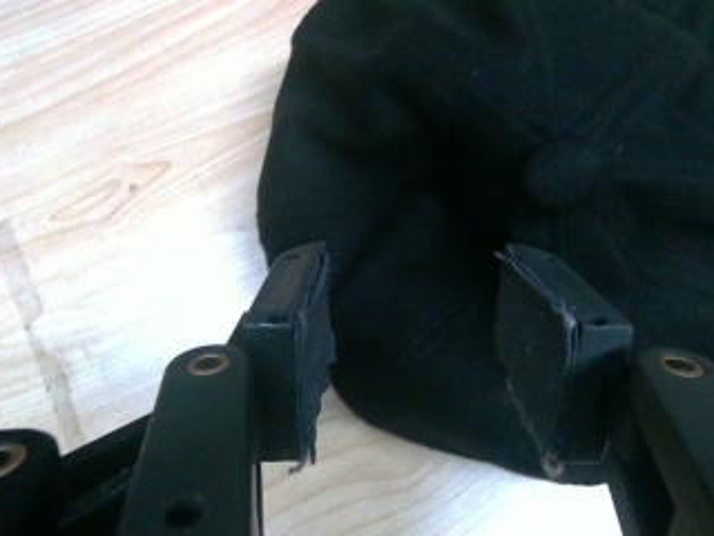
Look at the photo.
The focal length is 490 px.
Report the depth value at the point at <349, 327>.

The point at <349, 327> sits about 17.6 cm away.

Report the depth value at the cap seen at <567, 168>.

The cap seen at <567, 168> sits about 12.2 cm away.

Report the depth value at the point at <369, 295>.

The point at <369, 295> sits about 17.3 cm away.

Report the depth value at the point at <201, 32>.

The point at <201, 32> sits about 27.8 cm away.

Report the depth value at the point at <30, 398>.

The point at <30, 398> sits about 21.3 cm away.

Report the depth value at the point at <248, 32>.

The point at <248, 32> sits about 27.8 cm away.

